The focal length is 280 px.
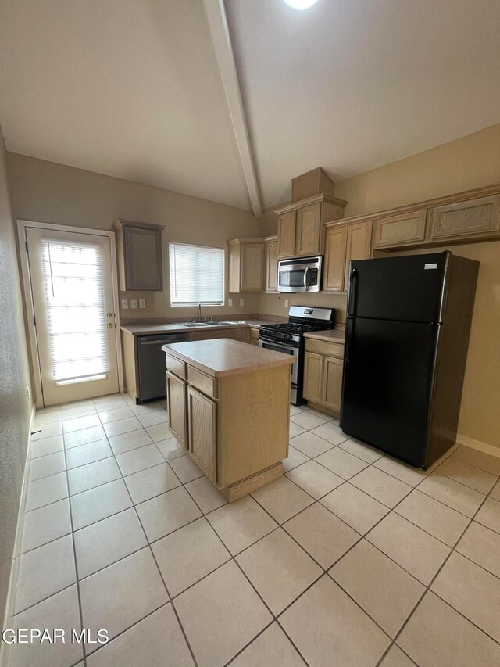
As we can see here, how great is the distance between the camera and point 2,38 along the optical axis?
1.97m

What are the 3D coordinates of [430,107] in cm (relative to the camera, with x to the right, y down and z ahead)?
(153, -192, 236)

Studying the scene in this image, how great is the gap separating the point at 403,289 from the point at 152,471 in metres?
2.45

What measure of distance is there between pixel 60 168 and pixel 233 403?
130 inches

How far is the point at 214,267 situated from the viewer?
450cm

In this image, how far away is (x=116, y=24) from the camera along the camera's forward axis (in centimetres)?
203

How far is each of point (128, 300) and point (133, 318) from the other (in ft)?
0.82

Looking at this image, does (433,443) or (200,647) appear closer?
(200,647)

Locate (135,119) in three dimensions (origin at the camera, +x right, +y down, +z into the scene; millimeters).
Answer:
(-1151, -2153, 2789)

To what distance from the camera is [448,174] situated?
2.60 m

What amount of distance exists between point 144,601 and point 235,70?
3.77 m

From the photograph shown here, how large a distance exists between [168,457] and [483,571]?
2.13 meters

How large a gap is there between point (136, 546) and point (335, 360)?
229cm

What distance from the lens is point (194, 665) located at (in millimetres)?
1063

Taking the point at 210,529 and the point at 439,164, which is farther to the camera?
the point at 439,164

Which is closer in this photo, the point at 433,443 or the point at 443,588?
the point at 443,588

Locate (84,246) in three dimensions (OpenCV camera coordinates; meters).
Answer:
(-1.97, -1.03, 3.30)

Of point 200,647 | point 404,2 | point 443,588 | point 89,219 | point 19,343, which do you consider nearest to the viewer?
point 200,647

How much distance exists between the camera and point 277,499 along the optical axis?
192 cm

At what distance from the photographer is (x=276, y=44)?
2.21 m

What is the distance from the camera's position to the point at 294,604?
128cm

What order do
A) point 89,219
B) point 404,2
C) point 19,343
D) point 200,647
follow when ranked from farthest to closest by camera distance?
point 89,219, point 19,343, point 404,2, point 200,647

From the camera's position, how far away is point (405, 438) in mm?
2293
